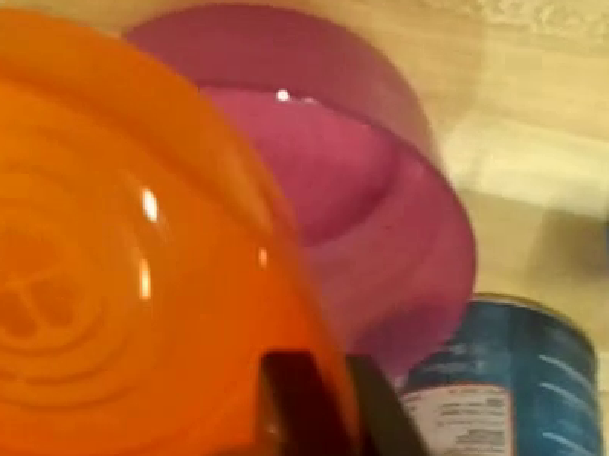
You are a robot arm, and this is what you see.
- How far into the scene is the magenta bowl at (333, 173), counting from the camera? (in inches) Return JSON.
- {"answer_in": 12.3}
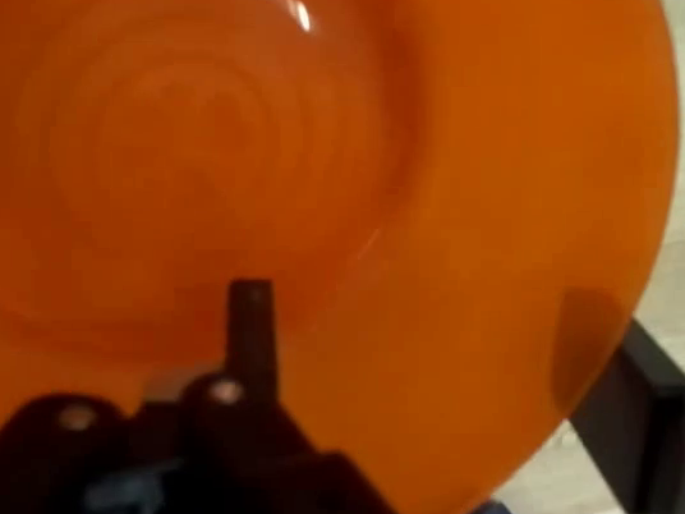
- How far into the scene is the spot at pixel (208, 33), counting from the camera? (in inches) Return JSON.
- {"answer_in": 5.6}
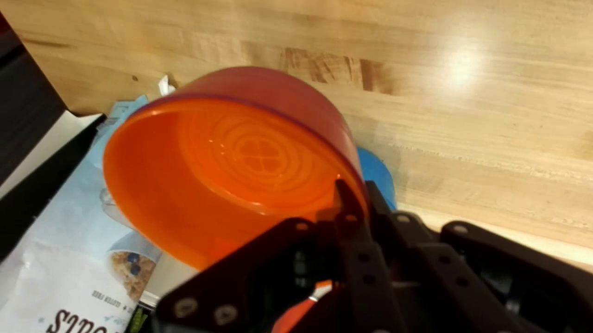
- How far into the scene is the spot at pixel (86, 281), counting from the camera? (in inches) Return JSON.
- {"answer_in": 11.0}
